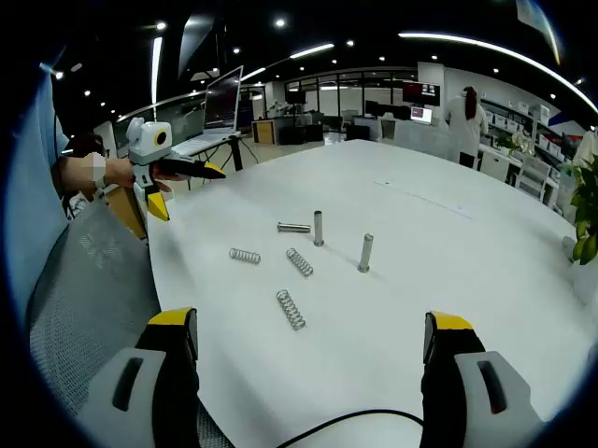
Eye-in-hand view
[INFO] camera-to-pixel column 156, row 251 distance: 0.3m
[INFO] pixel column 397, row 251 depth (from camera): 0.3m
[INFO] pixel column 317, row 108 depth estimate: 5.1m
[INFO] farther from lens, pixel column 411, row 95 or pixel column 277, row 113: Pixel column 277, row 113
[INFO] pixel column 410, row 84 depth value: 2.3m
